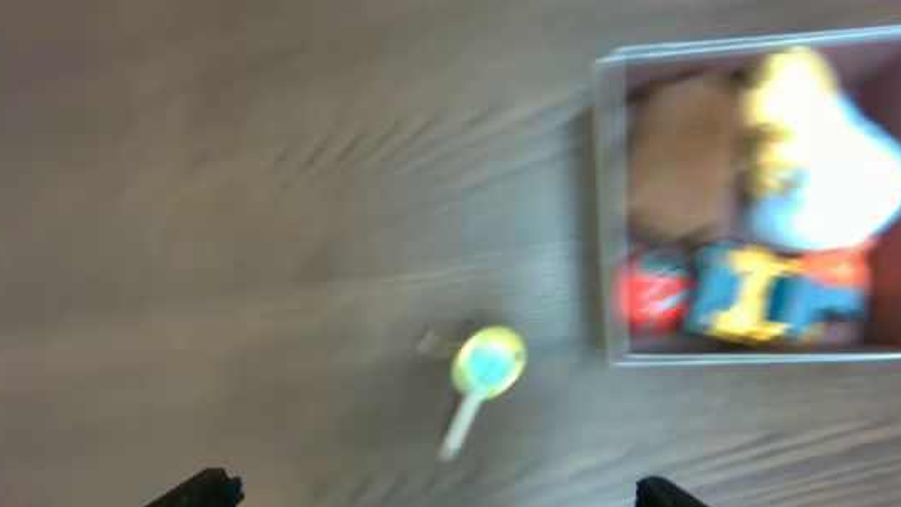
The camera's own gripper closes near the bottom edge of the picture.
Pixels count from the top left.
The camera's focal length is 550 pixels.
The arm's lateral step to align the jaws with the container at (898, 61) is 286 mm to the right.
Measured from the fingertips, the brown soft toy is 319 mm away.
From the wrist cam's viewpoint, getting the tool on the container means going up.
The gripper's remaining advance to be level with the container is 296 mm.
